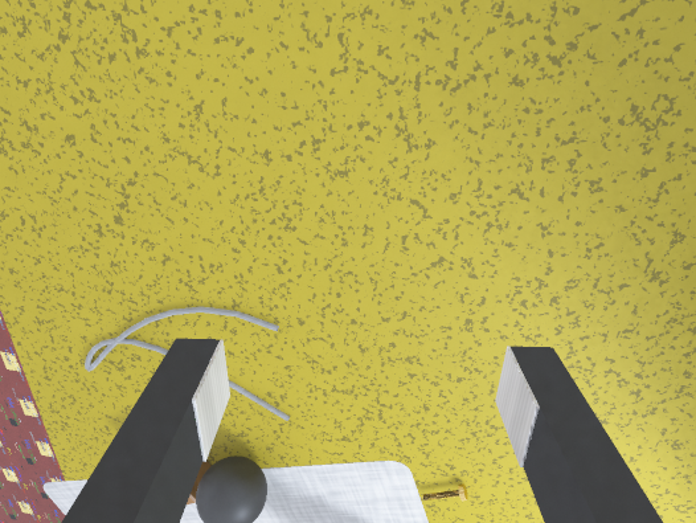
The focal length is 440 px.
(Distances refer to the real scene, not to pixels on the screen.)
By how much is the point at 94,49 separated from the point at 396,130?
173 millimetres

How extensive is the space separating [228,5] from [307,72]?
0.164 ft

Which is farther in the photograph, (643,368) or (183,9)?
(643,368)

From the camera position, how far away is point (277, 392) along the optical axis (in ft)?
1.145

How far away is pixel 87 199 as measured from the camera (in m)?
0.297

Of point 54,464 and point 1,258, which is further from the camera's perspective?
point 54,464

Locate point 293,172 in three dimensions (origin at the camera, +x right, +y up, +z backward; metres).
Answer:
(-0.032, 0.052, -0.262)

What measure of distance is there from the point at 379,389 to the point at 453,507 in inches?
5.51

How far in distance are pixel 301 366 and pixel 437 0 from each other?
248 millimetres

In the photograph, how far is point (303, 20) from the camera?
224mm

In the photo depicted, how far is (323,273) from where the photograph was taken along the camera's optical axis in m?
0.291

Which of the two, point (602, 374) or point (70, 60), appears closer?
point (70, 60)

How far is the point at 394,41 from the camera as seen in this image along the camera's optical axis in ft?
0.722

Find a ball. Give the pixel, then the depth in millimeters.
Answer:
[232, 494], 347 millimeters

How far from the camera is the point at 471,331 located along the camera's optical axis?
0.953 ft

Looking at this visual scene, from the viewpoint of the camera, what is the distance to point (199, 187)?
0.278m

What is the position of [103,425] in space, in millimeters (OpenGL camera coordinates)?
(-219, -148, -408)

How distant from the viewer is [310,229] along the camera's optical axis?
0.277 m

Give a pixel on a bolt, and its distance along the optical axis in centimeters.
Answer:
[449, 494], 35.7 centimeters
